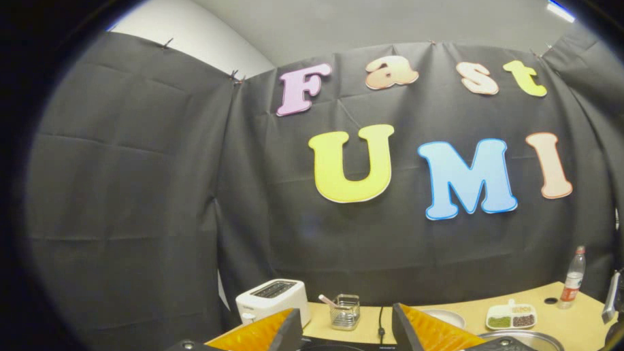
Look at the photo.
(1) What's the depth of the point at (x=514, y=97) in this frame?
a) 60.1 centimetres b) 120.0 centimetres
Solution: a)
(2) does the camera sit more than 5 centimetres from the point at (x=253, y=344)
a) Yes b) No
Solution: a)
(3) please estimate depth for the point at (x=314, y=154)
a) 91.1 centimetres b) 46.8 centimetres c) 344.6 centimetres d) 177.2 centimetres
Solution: a)
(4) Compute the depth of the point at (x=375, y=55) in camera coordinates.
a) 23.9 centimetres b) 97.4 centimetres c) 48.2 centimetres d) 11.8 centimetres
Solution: b)
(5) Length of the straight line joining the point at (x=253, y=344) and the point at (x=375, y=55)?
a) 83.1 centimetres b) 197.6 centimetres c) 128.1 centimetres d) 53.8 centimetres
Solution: c)
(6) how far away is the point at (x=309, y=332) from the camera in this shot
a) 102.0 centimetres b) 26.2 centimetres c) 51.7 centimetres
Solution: c)
